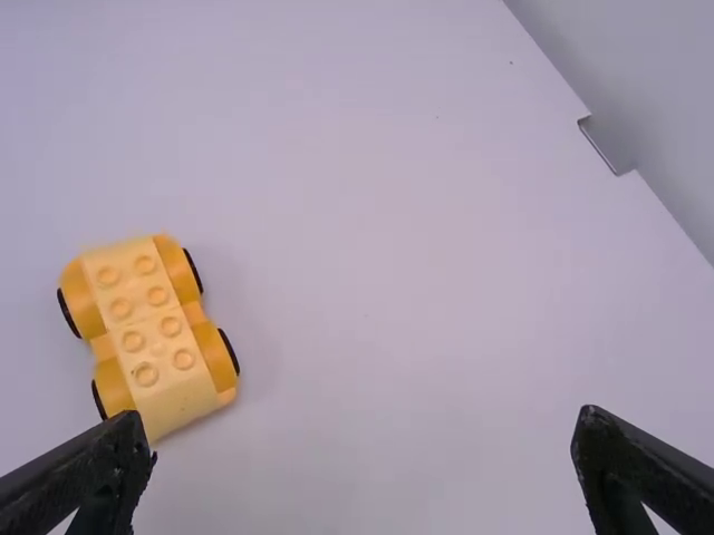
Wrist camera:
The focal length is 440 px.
the yellow wheeled build estimated length (meters)	0.087
